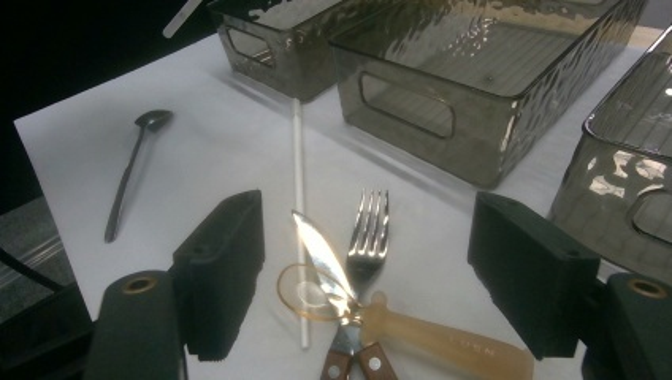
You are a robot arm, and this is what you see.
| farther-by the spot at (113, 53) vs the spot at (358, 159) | 75.4cm |
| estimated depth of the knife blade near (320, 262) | 22.0cm |
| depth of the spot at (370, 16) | 29.0cm |
